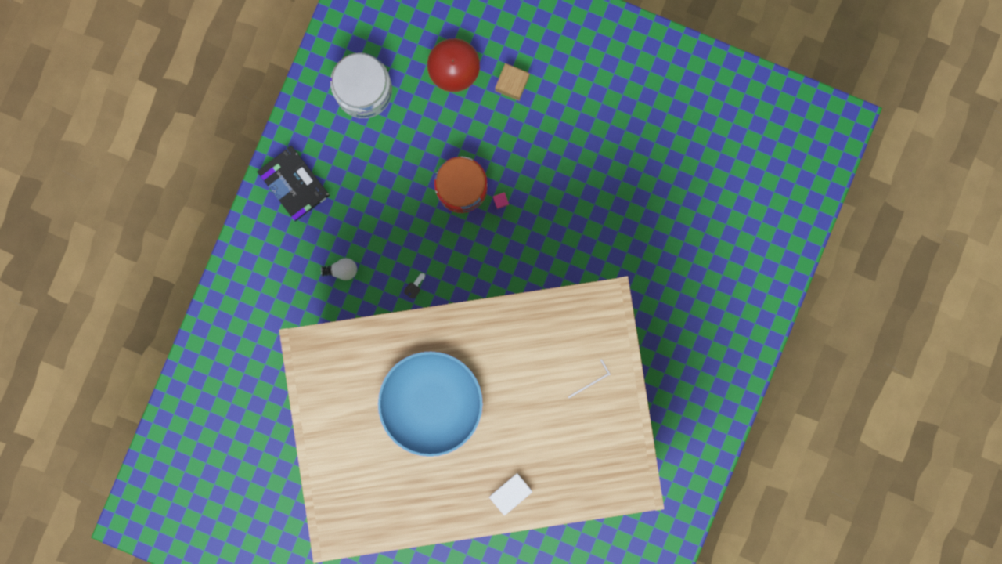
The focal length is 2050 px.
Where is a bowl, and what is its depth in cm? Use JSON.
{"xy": [430, 404], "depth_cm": 252.2}
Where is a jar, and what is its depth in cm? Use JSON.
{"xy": [361, 85], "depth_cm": 300.8}
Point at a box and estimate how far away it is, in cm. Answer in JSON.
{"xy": [293, 183], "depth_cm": 307.9}
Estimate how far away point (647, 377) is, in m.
3.093
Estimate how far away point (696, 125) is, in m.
3.112
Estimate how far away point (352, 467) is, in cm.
252.2
